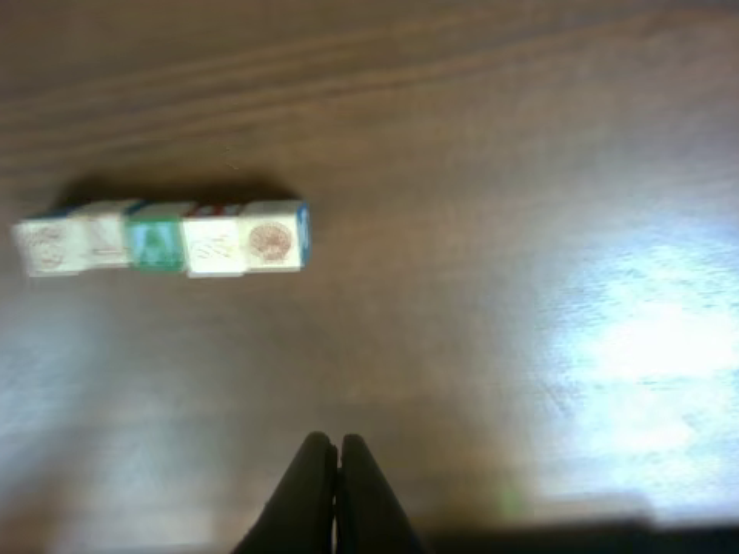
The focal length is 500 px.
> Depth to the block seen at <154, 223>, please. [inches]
10.2 in.
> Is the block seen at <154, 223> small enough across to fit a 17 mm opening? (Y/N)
N.
